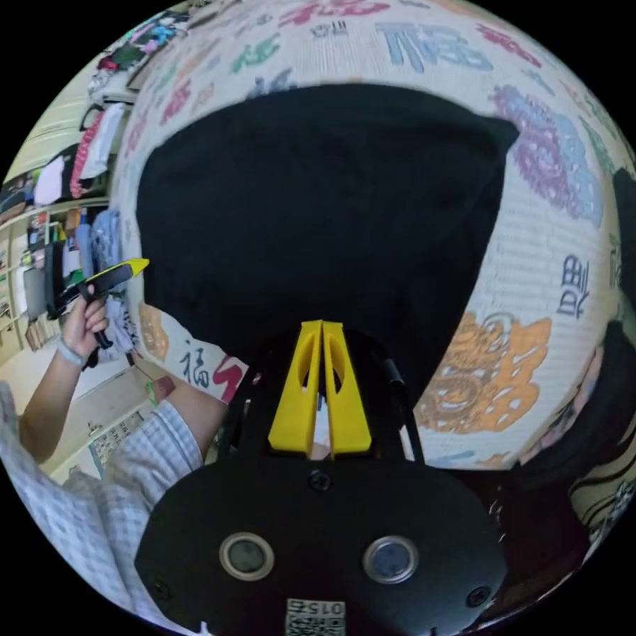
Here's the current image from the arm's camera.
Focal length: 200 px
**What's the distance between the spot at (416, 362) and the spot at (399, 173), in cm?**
19.3 cm.

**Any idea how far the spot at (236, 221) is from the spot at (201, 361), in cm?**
27.9 cm.

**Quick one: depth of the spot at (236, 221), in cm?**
22.9 cm.

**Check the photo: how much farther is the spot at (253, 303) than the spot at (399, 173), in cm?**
10.9 cm.

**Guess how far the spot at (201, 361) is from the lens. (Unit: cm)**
35.7 cm.

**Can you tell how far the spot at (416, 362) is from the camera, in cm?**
19.6 cm.

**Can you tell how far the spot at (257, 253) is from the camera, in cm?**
23.1 cm.

